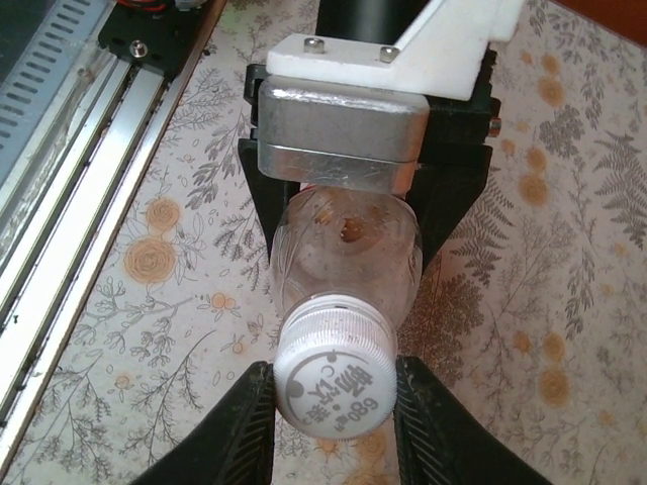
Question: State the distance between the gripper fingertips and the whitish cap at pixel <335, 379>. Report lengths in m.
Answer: Estimated at 0.009 meters.

